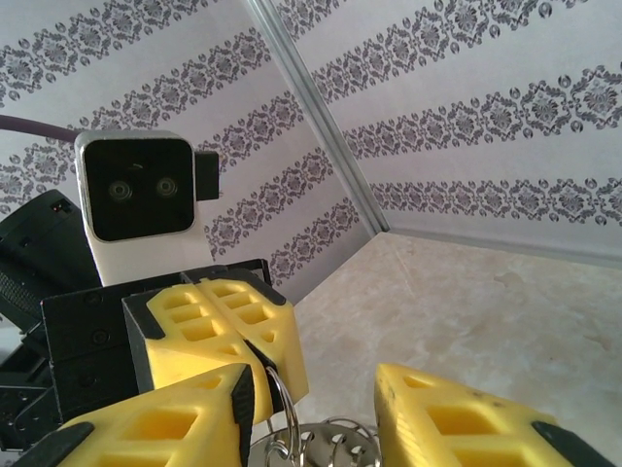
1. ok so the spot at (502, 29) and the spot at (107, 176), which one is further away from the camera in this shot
spot at (502, 29)
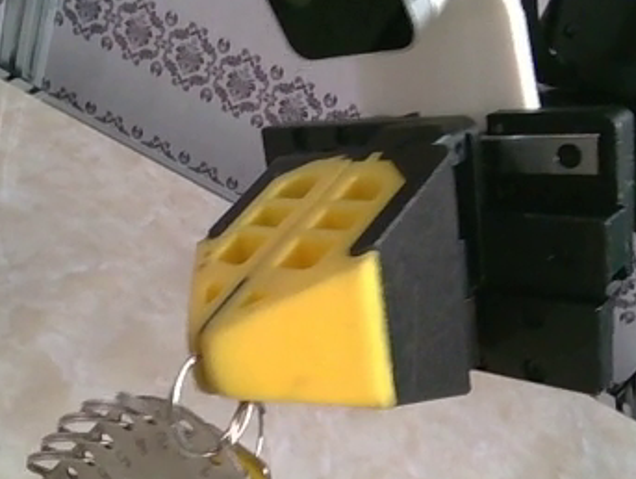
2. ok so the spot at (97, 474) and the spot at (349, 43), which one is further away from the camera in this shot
spot at (349, 43)
